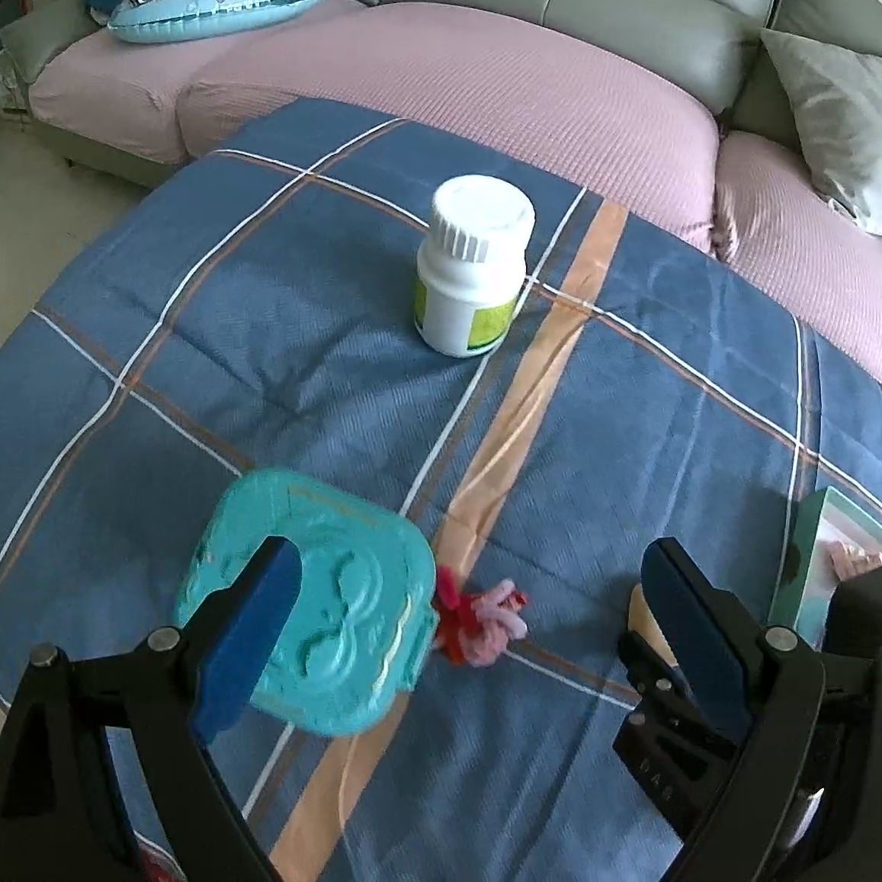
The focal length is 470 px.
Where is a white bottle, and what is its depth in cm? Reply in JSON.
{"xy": [471, 254], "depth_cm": 20.6}
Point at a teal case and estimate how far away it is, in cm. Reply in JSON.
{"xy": [357, 636], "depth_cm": 13.0}
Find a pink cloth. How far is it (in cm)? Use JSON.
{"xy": [539, 95], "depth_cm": 46.7}
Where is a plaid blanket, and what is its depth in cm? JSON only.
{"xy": [234, 329], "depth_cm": 25.6}
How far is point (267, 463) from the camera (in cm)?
22.7
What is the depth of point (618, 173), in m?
0.422
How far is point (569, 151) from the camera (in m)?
0.420
